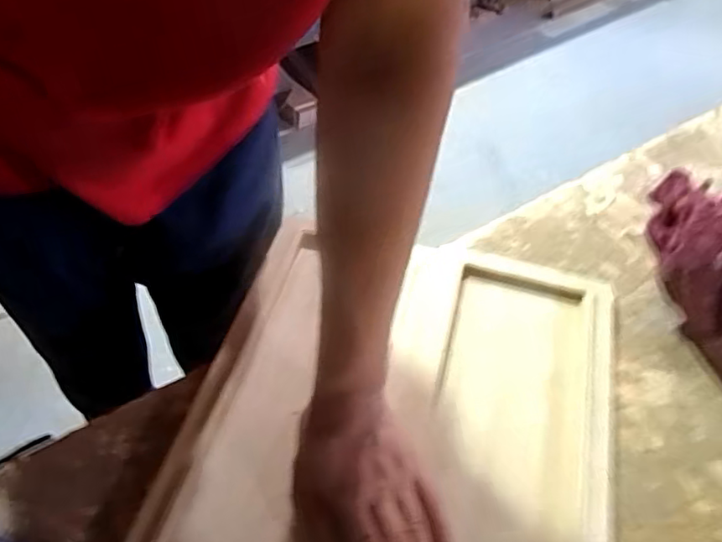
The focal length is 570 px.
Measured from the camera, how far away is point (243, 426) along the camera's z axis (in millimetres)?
499

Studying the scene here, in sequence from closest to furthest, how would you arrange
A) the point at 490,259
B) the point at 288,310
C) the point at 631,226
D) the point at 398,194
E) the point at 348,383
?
the point at 398,194, the point at 348,383, the point at 288,310, the point at 490,259, the point at 631,226

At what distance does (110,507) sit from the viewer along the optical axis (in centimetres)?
42.9

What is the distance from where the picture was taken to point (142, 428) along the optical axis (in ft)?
1.60

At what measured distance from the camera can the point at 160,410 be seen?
1.655 feet

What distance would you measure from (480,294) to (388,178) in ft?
1.00

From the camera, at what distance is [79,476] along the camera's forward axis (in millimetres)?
447

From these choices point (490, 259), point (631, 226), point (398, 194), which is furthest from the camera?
point (631, 226)

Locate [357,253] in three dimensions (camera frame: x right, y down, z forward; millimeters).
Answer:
(-6, -10, 425)

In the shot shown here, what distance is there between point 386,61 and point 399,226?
10.9 centimetres

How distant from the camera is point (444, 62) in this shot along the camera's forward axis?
0.35 meters

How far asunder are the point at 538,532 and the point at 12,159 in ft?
1.71

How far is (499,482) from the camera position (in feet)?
1.66

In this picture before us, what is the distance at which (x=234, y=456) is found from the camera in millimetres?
481

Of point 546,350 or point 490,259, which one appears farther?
point 490,259

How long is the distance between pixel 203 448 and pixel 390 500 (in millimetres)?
168

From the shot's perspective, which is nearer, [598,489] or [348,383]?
[348,383]

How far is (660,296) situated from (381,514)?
0.43 metres

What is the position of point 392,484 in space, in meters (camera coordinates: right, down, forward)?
(0.024, 0.171, 0.449)

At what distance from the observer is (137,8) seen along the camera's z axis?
331 millimetres

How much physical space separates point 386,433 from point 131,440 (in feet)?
0.76

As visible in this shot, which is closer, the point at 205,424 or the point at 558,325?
the point at 205,424

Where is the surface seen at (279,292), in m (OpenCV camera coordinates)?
(-0.090, 0.024, 0.605)
